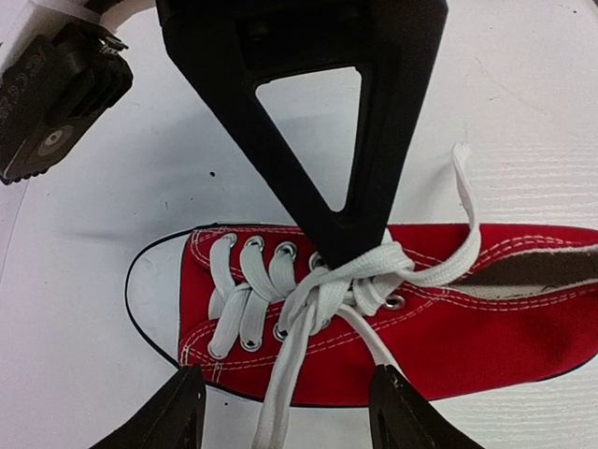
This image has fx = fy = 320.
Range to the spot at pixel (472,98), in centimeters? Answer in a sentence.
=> The range from the camera to the spot at pixel (472,98) is 17 cm.
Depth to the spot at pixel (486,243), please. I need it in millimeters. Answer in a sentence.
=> Relative to the camera, the spot at pixel (486,243) sits at a depth of 88 mm.
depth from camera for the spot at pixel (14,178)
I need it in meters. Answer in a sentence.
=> Relative to the camera, the spot at pixel (14,178) sits at a depth of 0.08 m.
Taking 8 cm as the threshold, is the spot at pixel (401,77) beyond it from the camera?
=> No
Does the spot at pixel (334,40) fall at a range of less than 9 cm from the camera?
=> Yes
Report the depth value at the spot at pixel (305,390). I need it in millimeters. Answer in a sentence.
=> The spot at pixel (305,390) lies at roughly 121 mm from the camera.
